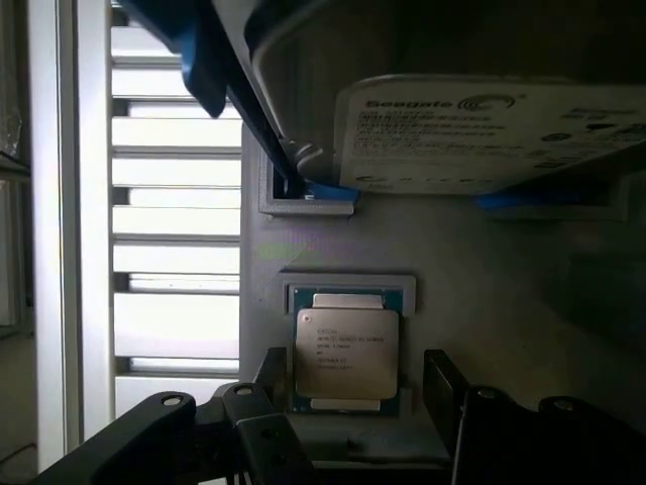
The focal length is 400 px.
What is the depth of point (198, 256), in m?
0.183
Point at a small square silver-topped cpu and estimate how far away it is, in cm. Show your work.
Pixel: (346, 346)
Endpoints: (296, 352), (398, 354)
Apparent span = √((398 − 296)² + (354 − 352)²) = 102 px
Actual span ≈ 4.1 cm
Distance from the camera = focal length × actual span / apparent span = 400 × 4.1 / 102 = 16.1 cm
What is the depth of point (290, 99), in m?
0.060
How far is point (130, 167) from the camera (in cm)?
18.3
